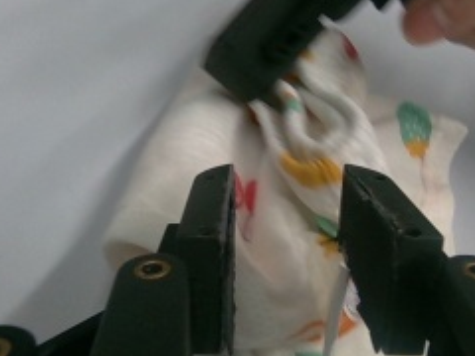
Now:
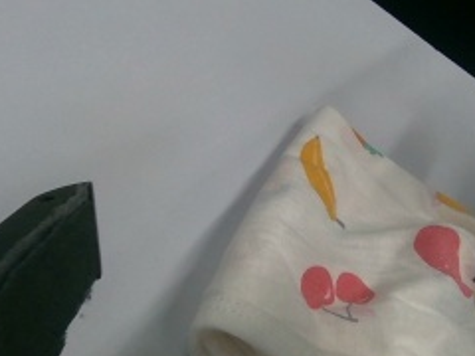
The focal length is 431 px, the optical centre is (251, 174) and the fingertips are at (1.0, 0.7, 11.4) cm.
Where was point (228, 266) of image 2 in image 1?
[137, 180]
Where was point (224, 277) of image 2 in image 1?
[133, 191]
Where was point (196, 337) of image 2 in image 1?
[105, 250]
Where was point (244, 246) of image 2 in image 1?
[151, 158]
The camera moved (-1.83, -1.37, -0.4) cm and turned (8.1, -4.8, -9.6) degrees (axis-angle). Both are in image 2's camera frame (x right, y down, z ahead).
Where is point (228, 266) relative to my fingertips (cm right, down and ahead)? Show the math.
In image 1: (137, 180)
Lens distortion: small
With the camera's turn undone = (137, 180) rotated by (-8.1, 4.8, 9.6) degrees = (169, 224)
Parallax in x = 169 - 228 = -59 px
Pixels from centre = 169 - 251 = -82 px
Depth = (focal length × move right - pixels from centre × move ahead) / parallax = (431 × (-1.83) - (-82) × (-0.4)) / (-59) = (-788.73 - 32.8) / (-59) = -821.53 / (-59) = 13.9 cm
Right of the camera = (x - centre x) × depth / focal length = (228 - 251) × 13.9 / 431 = -0.7 cm
Down from the camera = (y - centre y) × depth / focal length = (266 - 174) × 13.9 / 431 = 3.0 cm
Offset = (right, down, depth) - fingertips = (-0.7, 3.0, 13.9) - (1.0, 0.7, 11.4) = (-1.7, 2.3, 2.5) cm
Is that point where the fingertips would close? no
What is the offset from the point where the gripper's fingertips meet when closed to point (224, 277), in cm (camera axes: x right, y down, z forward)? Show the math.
In image 1: (133, 191)
Lens distortion: small
With the camera's turn undone = (133, 191) rotated by (-8.1, 4.8, 9.6) degrees = (163, 235)
Parallax in x = 163 - 224 = -61 px
Pixels from centre = 163 - 251 = -88 px
Depth = (focal length × move right - pixels from centre × move ahead) / parallax = (431 × (-1.83) - (-88) × (-0.4)) / (-61) = (-788.73 - 35.2) / (-61) = -823.93 / (-61) = 13.5 cm
Right of the camera = (x - centre x) × depth / focal length = (224 - 251) × 13.5 / 431 = -0.8 cm
Down from the camera = (y - centre y) × depth / focal length = (277 - 174) × 13.5 / 431 = 3.2 cm
Offset = (right, down, depth) - fingertips = (-0.8, 3.2, 13.5) - (1.0, 0.7, 11.4) = (-1.8, 2.5, 2.1) cm
Is that point where the fingertips would close? no
